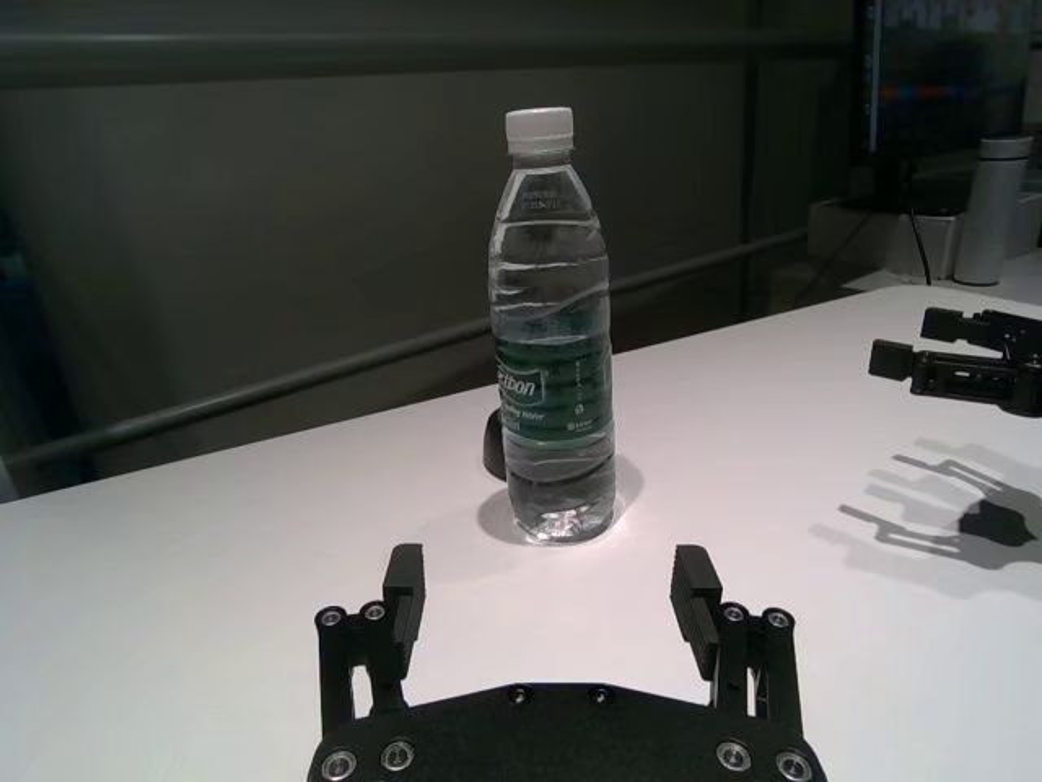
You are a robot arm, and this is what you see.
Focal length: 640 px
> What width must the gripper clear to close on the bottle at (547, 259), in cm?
About 5.9 centimetres
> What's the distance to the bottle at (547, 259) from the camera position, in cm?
About 30.6 centimetres
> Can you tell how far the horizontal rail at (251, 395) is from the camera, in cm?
About 78.0 centimetres
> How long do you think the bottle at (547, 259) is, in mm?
About 229 millimetres
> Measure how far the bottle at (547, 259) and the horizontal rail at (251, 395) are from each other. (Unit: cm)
About 58.7 centimetres
